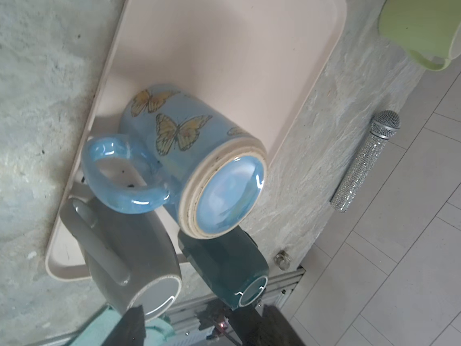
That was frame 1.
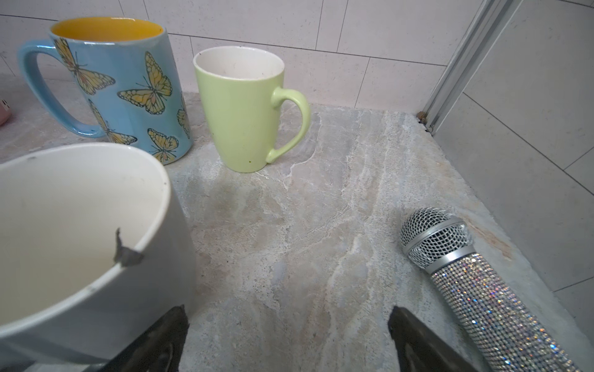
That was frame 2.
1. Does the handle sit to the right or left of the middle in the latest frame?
left
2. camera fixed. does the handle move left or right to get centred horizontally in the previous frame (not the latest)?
right
